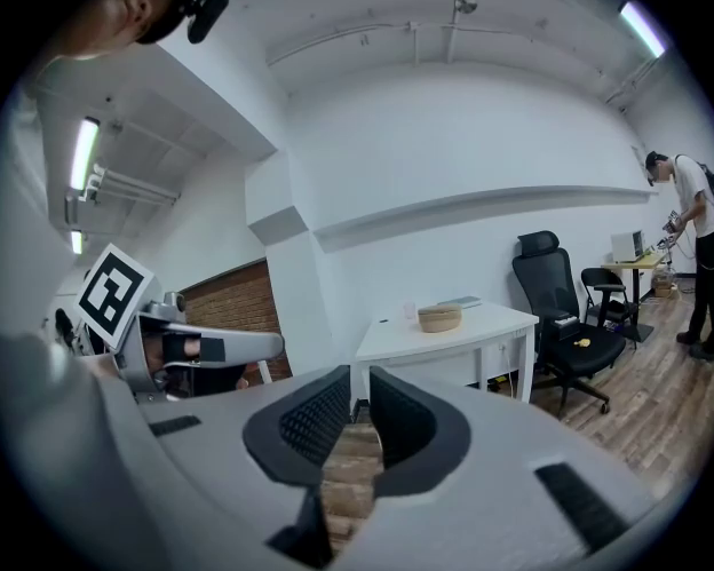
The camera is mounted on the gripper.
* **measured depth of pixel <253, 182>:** 107.9 cm
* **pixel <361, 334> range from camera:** 130.8 cm
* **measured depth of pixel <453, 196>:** 98.2 cm
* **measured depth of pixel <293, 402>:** 6.3 cm
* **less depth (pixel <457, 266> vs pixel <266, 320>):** pixel <457, 266>
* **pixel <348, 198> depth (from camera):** 111.3 cm
